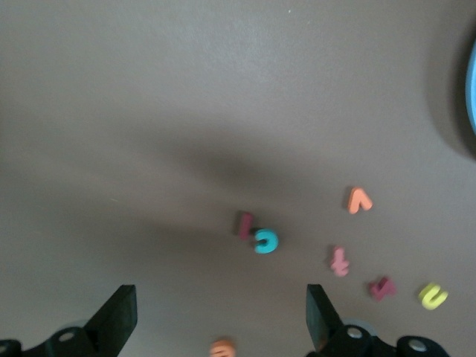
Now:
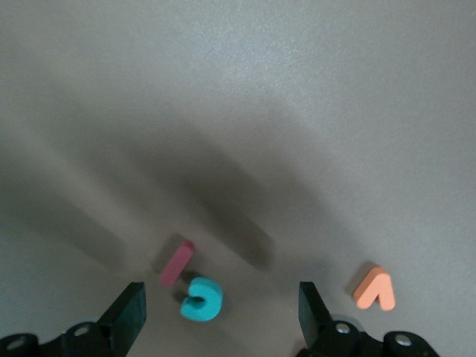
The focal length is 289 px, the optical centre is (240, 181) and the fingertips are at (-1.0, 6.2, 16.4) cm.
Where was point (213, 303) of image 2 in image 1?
[273, 240]
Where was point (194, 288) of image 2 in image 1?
[259, 235]
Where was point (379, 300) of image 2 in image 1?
[361, 205]
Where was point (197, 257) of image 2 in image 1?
[255, 219]
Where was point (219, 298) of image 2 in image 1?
[274, 236]
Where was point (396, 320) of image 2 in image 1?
[376, 213]
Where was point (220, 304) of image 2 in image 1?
[277, 240]
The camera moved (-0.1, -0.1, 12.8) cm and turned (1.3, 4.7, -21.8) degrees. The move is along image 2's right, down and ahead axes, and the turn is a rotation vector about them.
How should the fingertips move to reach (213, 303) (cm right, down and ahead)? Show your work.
Match in image 1: (273, 240)
Lens distortion: small
Corrected for the turn = (273, 240) rotated by (-1.3, -4.7, 21.8) degrees = (224, 250)
Disparity in y = 250 - 303 = -53 px
Pixels from centre = 250 - 181 = 69 px
Depth = (focal length × move down - pixels from centre × move ahead) / disparity = (289 × (-0.1) - 69 × 12.8) / (-53) = (-28.9 - 883.2) / (-53) = -912.1 / (-53) = 17.2 cm
Right of the camera = (x - centre x) × depth / focal length = (213 - 240) × 17.2 / 289 = -1.6 cm
Down from the camera = (y - centre y) × depth / focal length = (303 - 181) × 17.2 / 289 = 7.3 cm
From the fingertips = (right, down, depth) - fingertips = (-1.6, 7.3, 17.2) - (-1.0, 6.2, 16.4) = (-0.6, 1.1, 0.8) cm
Between the fingers? maybe
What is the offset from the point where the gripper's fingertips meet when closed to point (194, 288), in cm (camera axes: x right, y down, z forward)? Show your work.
Match in image 1: (259, 235)
Lens distortion: small
Corrected for the turn = (259, 235) rotated by (-1.3, -4.7, 21.8) degrees = (213, 240)
Disparity in y = 240 - 288 = -48 px
Pixels from centre = 240 - 181 = 59 px
Depth = (focal length × move down - pixels from centre × move ahead) / disparity = (289 × (-0.1) - 59 × 12.8) / (-48) = (-28.9 - 755.2) / (-48) = -784.1 / (-48) = 16.3 cm
Right of the camera = (x - centre x) × depth / focal length = (194 - 240) × 16.3 / 289 = -2.6 cm
Down from the camera = (y - centre y) × depth / focal length = (288 - 181) × 16.3 / 289 = 6.0 cm
From the fingertips = (right, down, depth) - fingertips = (-2.6, 6.0, 16.3) - (-1.0, 6.2, 16.4) = (-1.6, -0.2, -0.1) cm
Between the fingers? yes
